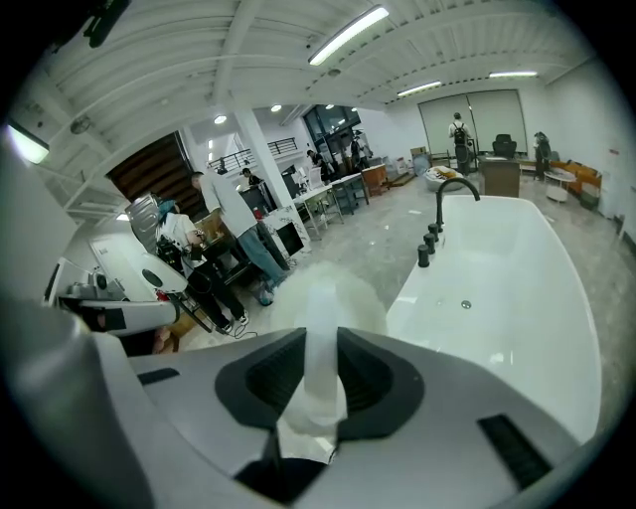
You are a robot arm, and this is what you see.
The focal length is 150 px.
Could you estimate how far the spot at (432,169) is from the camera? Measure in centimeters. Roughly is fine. 267 cm
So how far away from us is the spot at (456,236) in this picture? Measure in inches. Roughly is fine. 24 in
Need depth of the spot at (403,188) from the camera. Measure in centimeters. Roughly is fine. 358 cm
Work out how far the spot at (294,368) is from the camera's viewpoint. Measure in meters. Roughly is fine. 0.08 m
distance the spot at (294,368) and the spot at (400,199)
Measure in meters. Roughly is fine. 3.59 m
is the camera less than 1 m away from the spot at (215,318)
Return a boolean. false
